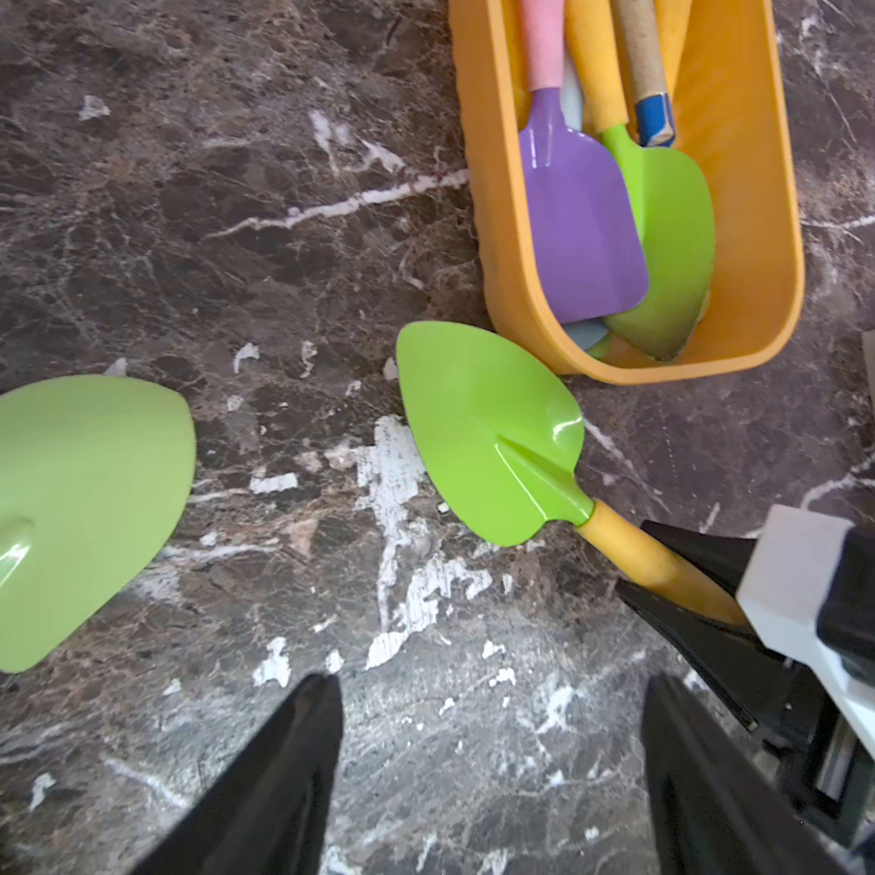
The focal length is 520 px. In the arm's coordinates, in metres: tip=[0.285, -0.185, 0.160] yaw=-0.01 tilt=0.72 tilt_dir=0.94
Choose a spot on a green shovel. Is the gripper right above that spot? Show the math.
Green shovel: pixel (488, 435)
Spot straight below the gripper: (335, 562)
Error right in the picture ~ 0.049 m
Error up in the picture ~ 0.050 m
Picture right, in the arm's axes = (cos(yaw), sin(yaw)) = (cos(-0.01), sin(-0.01)) = (1.000, -0.010)
Picture up, in the arm's axes = (-sin(yaw), cos(yaw)) = (0.010, 1.000)
Move = error right * picture right + error up * picture up = 0.049 * (1.000, -0.010) + 0.050 * (0.010, 1.000) = (0.050, 0.050) m
Goal = tip + move = (0.285, -0.185) + (0.050, 0.050) = (0.335, -0.135) m
Distance to move = sqrt(0.050**2 + 0.050**2) = 0.071 m
Lined up (within 0.02 m)? 0.071 >= 0.02, so no
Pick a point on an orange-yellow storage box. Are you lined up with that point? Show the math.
Orange-yellow storage box: pixel (784, 208)
Spot straight below the gripper: (335, 562)
Error right in the picture ~ 0.203 m
Error up in the picture ~ 0.160 m
Picture right, in the arm's axes = (cos(yaw), sin(yaw)) = (cos(-0.01), sin(-0.01)) = (1.000, -0.010)
Picture up, in the arm's axes = (-sin(yaw), cos(yaw)) = (0.010, 1.000)
Move = error right * picture right + error up * picture up = 0.203 * (1.000, -0.010) + 0.160 * (0.010, 1.000) = (0.205, 0.158) m
Goal = tip + move = (0.285, -0.185) + (0.205, 0.158) = (0.490, -0.027) m
Distance to move = sqrt(0.205**2 + 0.158**2) = 0.259 m
Lined up (within 0.02 m)? 0.259 >= 0.02, so no
